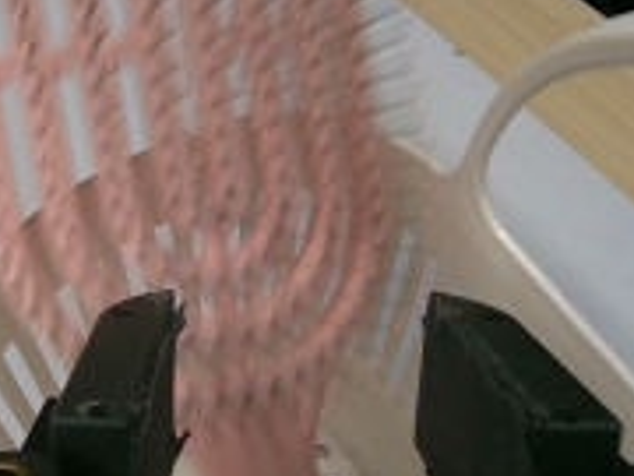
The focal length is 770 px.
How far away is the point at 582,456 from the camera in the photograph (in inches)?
2.84

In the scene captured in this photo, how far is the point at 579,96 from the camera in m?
0.333

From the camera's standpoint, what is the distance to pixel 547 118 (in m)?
0.324

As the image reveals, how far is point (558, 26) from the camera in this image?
354 millimetres

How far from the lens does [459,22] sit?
0.352m

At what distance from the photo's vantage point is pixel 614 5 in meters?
1.310

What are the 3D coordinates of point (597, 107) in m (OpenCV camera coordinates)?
(0.112, -0.052, 0.331)

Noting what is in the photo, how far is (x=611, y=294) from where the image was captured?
0.857 ft

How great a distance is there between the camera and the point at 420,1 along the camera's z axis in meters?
0.361

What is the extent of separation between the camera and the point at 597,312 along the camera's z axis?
25.6 centimetres

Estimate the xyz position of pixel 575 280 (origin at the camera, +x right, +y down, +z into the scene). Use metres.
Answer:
(0.084, 0.015, 0.264)
